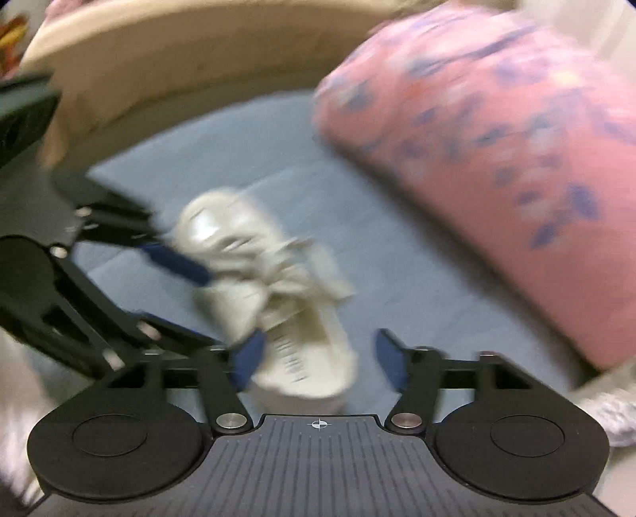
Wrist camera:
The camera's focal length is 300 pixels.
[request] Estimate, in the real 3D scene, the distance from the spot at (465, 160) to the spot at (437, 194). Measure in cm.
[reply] 7.4
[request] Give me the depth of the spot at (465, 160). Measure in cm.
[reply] 29.4
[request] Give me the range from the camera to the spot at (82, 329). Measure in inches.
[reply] 3.8
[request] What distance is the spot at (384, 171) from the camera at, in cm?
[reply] 41.1
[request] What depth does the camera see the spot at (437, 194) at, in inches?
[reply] 14.3
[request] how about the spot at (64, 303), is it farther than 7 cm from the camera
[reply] yes
